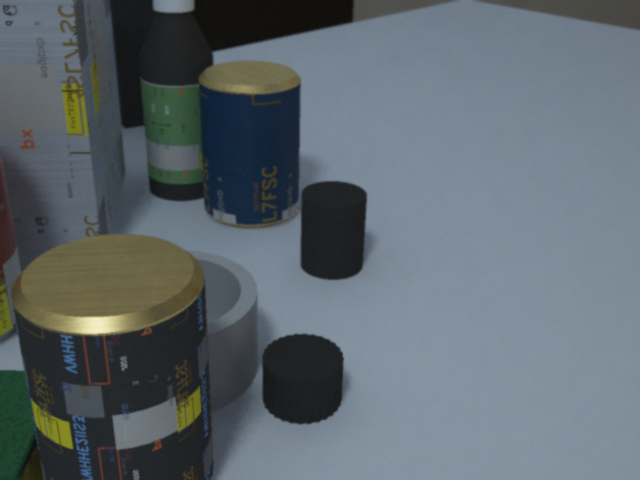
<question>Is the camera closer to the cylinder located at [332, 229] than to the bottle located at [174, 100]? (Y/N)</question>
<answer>Y.</answer>
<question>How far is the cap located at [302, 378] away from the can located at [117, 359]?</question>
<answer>0.123 meters.</answer>
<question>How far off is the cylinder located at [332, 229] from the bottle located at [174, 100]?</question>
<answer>0.174 meters.</answer>
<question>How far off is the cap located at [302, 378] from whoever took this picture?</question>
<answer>0.387 meters.</answer>
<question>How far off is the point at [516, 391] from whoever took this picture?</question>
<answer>0.425 meters.</answer>
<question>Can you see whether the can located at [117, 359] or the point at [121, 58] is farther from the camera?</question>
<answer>The point at [121, 58].</answer>
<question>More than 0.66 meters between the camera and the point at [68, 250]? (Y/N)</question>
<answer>N.</answer>
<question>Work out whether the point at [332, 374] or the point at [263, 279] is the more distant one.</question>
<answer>The point at [263, 279].</answer>
